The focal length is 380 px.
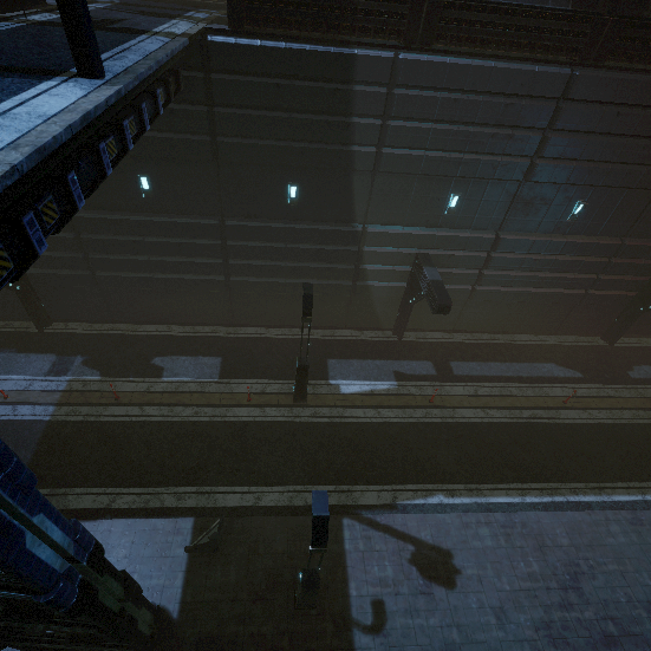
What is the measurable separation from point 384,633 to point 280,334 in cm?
1292

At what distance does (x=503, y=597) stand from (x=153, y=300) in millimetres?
18391

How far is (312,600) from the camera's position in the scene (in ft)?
33.7

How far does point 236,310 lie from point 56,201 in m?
13.6

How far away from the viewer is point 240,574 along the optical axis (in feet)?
37.5

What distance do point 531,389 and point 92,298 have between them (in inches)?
853

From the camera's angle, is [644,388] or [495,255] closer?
[495,255]

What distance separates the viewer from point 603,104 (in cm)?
1403

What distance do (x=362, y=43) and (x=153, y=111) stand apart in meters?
7.14

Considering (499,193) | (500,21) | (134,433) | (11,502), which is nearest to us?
(11,502)

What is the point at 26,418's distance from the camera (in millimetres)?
14567

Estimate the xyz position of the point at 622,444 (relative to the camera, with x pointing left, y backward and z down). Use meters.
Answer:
(-12.88, -16.64, 5.23)

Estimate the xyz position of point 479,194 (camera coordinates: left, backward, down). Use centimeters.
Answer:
(-627, -1594, -533)

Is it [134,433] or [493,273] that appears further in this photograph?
[493,273]

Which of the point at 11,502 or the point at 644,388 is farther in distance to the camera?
the point at 644,388

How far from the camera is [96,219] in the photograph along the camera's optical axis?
1518 cm

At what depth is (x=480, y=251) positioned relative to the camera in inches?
693

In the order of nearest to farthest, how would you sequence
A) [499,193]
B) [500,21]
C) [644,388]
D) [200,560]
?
[200,560]
[500,21]
[499,193]
[644,388]

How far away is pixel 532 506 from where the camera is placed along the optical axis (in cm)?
1413

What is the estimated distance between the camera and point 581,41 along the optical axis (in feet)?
42.7

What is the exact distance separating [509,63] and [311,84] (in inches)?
259

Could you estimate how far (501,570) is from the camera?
12376 millimetres

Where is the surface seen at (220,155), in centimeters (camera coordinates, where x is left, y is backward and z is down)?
(385, -1394, -616)
